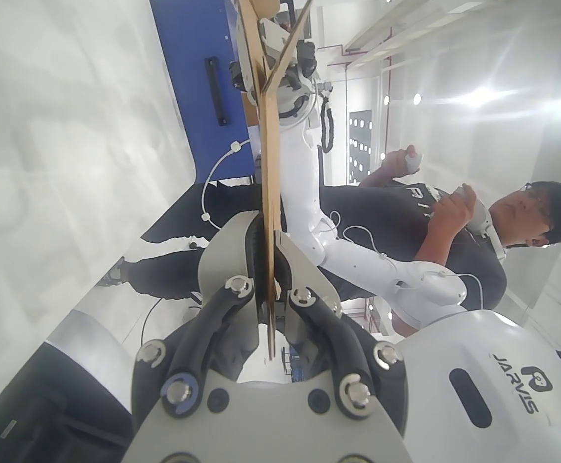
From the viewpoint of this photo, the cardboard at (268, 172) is 0.119 m away.
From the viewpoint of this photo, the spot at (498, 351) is 0.292 m away.
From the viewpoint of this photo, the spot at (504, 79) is 4.084 m away.
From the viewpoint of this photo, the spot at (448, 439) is 0.250 m away.
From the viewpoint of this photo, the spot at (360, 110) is 6.975 m away.
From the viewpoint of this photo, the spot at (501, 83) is 4.138 m away.
